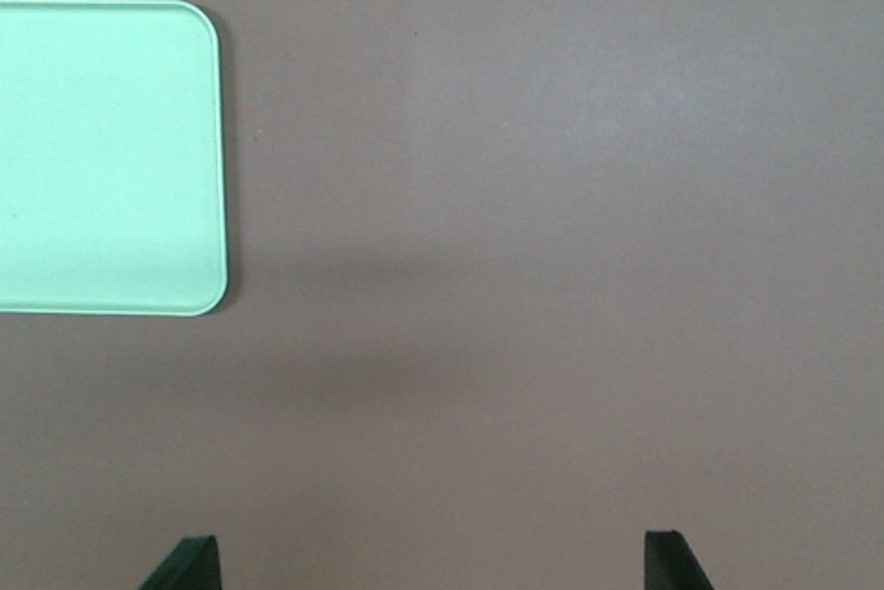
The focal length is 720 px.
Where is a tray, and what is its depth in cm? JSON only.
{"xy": [53, 149], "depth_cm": 61.7}
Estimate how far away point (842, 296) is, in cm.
62.3
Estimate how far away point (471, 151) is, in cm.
61.2
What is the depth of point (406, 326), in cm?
63.8
